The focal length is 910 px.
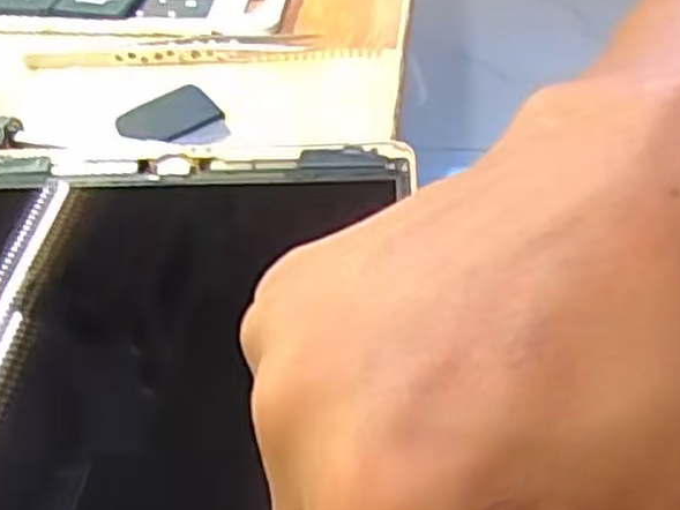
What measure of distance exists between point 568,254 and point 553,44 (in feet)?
5.98

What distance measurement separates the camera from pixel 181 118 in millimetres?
361

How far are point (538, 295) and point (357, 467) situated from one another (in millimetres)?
41

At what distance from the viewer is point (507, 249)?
0.15 m

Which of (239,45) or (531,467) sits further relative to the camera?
(239,45)

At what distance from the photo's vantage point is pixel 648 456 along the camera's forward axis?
0.469 ft

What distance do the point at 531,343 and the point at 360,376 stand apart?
0.03 meters

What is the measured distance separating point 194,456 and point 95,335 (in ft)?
0.74

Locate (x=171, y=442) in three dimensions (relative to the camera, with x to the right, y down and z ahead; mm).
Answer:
(-166, 184, 900)

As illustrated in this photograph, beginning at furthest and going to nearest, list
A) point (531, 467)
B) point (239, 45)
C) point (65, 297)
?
point (65, 297)
point (239, 45)
point (531, 467)

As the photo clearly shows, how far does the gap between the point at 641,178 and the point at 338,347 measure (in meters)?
0.06

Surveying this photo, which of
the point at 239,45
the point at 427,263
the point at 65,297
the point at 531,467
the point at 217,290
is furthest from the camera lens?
the point at 217,290

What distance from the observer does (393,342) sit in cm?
14.6

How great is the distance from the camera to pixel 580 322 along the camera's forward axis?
0.481 feet

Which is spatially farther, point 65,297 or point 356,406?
point 65,297

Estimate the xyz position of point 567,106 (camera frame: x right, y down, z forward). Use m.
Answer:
(0.046, -0.030, 0.187)

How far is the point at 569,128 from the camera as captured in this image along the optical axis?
7.12 inches

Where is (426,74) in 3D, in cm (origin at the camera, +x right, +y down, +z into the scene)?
(17.1, -35.7, 179.1)

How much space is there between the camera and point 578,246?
15.4 cm

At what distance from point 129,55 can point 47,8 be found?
56 millimetres

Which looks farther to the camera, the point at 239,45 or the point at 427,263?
the point at 239,45

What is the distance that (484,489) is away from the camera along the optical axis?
0.13 metres

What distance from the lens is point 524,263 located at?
152mm
